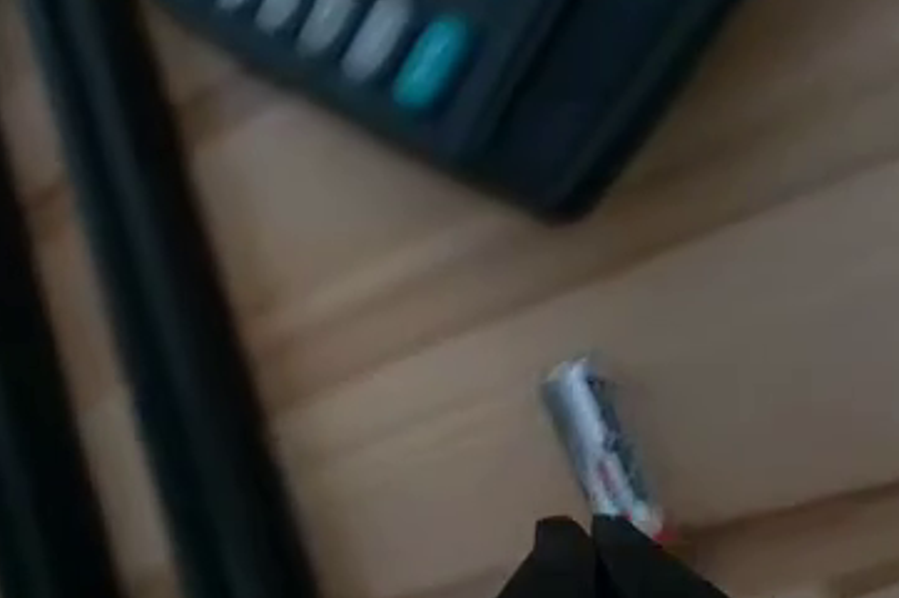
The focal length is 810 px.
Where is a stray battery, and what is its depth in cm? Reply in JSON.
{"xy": [596, 444], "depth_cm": 15.3}
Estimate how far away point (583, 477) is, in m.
0.156
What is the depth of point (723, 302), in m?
0.153
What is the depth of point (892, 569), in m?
0.142
